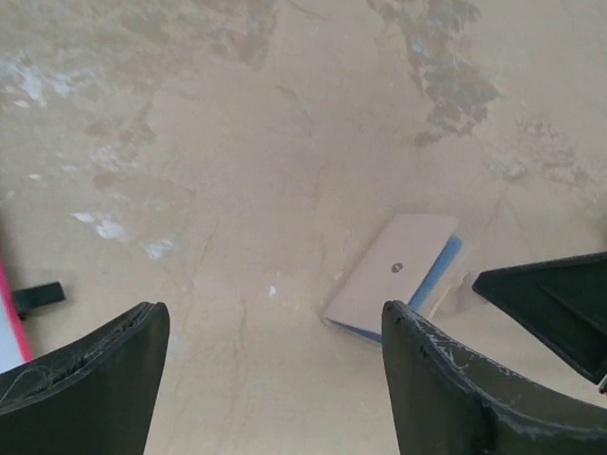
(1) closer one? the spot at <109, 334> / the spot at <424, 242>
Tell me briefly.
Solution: Going with the spot at <109, 334>.
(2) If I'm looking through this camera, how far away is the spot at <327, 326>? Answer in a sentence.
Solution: It's about 37.6 cm away.
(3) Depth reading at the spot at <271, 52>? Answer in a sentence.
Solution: That's 40.4 cm.
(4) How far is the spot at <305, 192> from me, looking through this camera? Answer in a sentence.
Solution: That's 39.0 cm.
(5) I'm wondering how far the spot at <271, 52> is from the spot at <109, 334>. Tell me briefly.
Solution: Approximately 34.0 cm.
